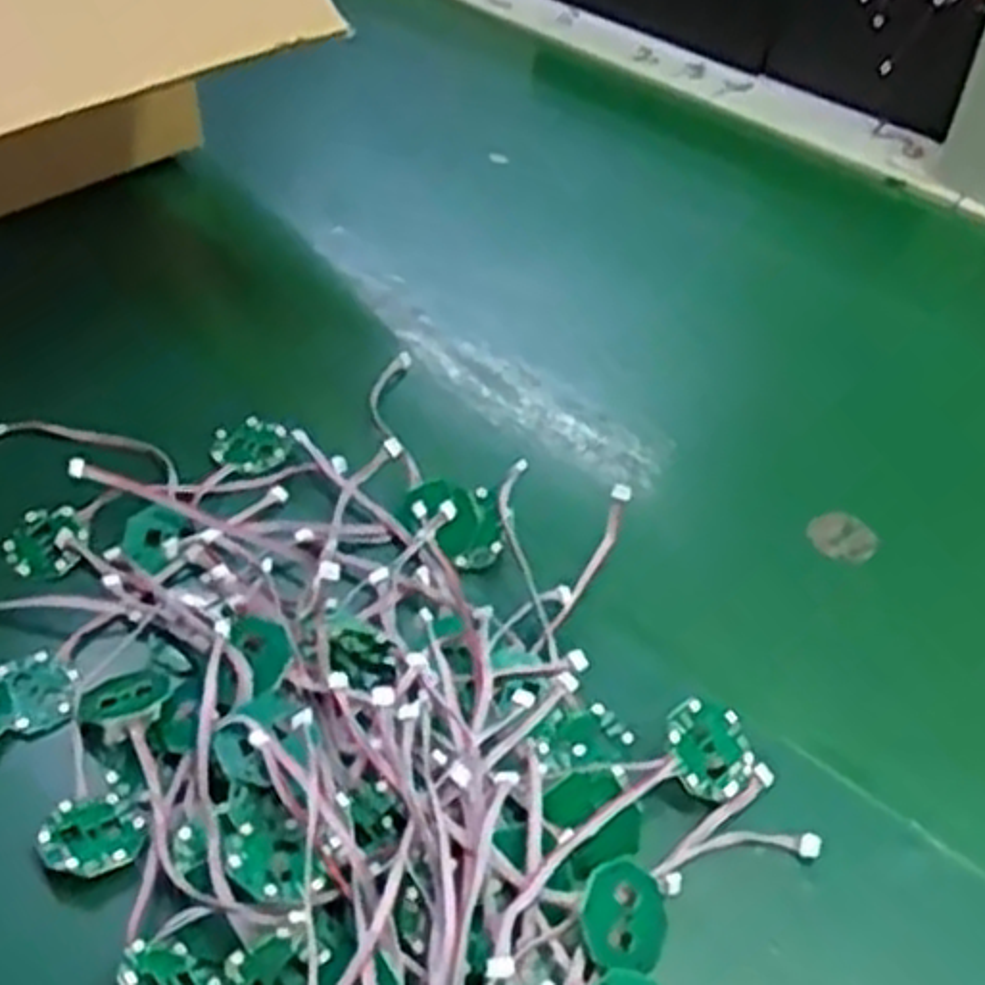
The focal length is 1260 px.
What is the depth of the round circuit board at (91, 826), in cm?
42.3
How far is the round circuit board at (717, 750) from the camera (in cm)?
44.0
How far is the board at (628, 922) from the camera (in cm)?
39.9
